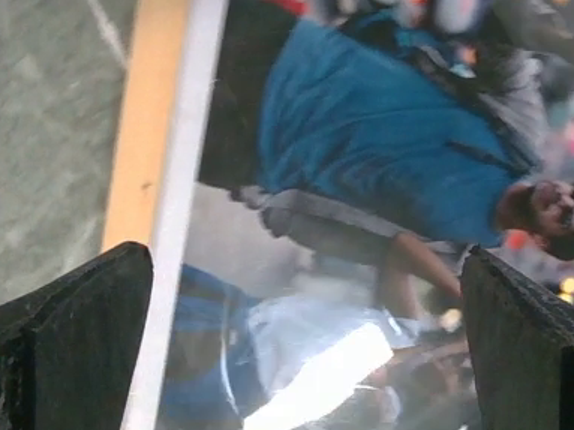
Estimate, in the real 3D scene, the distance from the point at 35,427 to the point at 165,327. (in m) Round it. roughly 0.23 metres
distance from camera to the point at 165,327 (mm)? About 321 millimetres from the camera.
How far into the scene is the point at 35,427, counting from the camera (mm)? I'd say 96 millimetres.
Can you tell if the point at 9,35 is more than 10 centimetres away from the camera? yes
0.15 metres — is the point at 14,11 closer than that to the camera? no
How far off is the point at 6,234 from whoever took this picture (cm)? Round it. It's 30 centimetres away.
